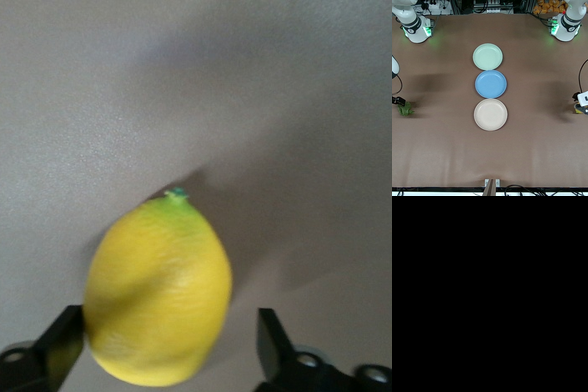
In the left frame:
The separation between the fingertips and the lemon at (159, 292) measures 5 cm.
